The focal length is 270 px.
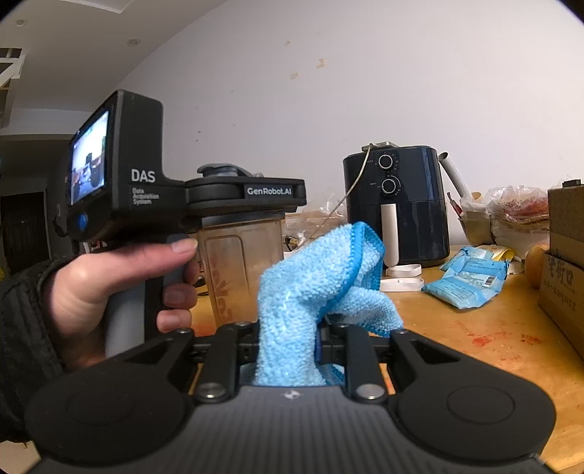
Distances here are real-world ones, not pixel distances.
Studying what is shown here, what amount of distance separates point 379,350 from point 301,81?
1275 millimetres

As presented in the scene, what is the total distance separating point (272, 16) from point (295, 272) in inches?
62.83

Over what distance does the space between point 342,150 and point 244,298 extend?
963 millimetres

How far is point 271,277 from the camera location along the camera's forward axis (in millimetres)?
106

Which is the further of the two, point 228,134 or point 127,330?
point 228,134

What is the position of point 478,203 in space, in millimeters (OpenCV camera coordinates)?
(495, -114, 579)

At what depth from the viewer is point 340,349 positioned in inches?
3.59

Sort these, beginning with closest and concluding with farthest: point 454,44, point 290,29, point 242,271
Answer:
point 242,271 < point 454,44 < point 290,29

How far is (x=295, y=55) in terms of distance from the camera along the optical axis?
3.494ft

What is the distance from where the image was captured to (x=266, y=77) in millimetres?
1156

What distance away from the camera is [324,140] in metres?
1.087

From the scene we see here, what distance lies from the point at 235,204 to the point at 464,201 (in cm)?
67.9

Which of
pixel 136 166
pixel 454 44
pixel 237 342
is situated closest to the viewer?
pixel 237 342

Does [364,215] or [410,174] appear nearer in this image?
[410,174]

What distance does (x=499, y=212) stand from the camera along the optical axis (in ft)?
1.383

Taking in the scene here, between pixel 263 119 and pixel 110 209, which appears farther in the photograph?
pixel 263 119

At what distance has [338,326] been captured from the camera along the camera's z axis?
0.321ft

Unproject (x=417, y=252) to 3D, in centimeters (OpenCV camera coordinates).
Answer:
(29.7, 1.4, 58.3)

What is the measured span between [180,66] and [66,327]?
75.16 inches

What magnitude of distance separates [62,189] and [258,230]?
12.292 feet

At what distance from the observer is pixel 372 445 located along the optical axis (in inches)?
1.50

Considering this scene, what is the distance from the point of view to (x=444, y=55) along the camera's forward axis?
30.09 inches

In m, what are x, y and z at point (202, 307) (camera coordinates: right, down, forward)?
(-0.170, 0.119, 0.499)
